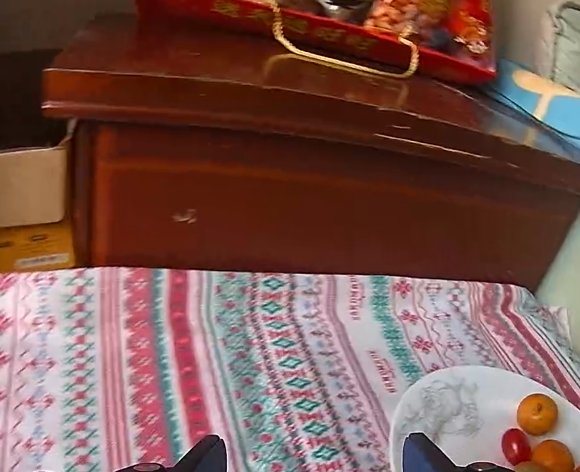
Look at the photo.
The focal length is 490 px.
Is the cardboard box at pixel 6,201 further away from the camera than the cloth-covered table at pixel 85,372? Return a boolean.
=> true
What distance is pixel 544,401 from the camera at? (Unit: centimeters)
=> 30.9 cm
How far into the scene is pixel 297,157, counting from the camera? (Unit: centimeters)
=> 32.3 cm
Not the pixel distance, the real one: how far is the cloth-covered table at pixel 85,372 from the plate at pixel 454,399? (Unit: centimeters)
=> 24.9 cm
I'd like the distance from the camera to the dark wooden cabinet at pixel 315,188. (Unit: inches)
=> 13.4 in
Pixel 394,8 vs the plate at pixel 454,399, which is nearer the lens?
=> the plate at pixel 454,399
